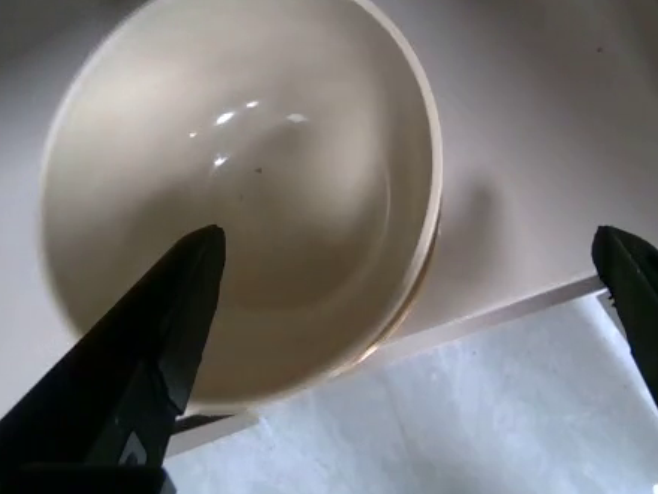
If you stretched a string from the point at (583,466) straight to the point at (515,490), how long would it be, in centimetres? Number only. 8.2
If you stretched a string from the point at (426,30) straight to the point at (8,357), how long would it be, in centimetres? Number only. 29.2
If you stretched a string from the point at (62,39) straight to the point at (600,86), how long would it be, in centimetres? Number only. 30.6
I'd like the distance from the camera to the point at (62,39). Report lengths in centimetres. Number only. 31.1
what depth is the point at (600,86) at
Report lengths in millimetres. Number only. 197
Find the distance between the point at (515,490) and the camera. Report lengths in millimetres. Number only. 539
